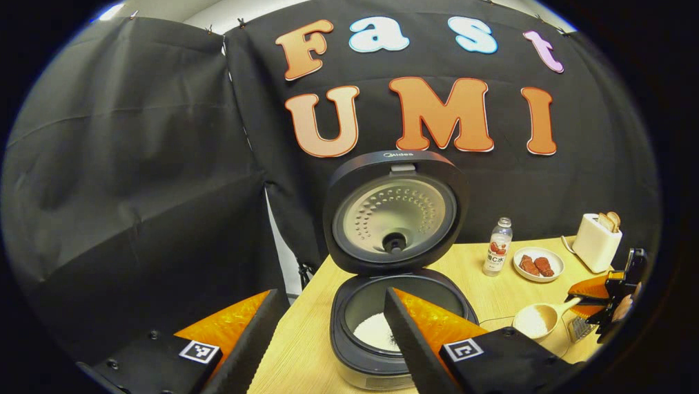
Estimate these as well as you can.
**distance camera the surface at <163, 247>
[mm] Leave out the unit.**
449

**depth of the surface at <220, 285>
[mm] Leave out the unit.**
681

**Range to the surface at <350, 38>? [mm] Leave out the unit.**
663

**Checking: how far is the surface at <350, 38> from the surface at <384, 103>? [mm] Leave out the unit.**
357

